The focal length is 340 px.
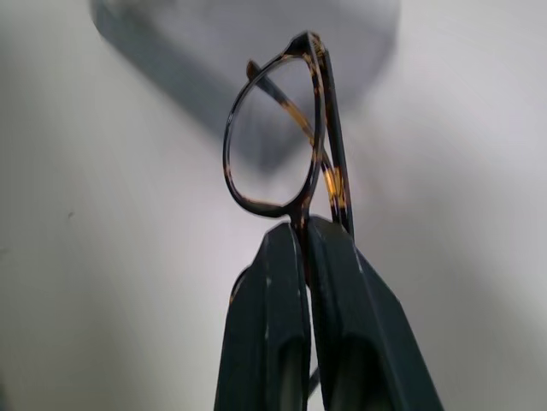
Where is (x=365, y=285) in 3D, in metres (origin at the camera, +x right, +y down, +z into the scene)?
(0.019, 0.016, 0.066)

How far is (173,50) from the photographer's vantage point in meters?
0.233

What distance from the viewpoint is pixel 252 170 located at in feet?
0.592

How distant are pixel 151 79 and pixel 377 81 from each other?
14.7 centimetres

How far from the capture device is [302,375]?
0.200ft

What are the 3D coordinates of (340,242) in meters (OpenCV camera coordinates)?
(0.016, 0.009, 0.076)

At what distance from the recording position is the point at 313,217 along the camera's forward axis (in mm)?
90

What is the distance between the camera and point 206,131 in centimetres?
20.1

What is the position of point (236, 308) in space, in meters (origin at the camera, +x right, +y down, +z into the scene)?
(-0.006, 0.020, 0.066)

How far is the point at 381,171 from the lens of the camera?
18.1 centimetres

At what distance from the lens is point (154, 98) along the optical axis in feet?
0.721

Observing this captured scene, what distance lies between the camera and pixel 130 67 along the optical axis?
233mm

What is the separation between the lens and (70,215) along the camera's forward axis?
195mm

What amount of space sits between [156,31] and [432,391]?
26.7 cm

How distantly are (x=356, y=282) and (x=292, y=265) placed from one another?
14 millimetres

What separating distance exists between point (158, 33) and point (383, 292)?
9.69 inches
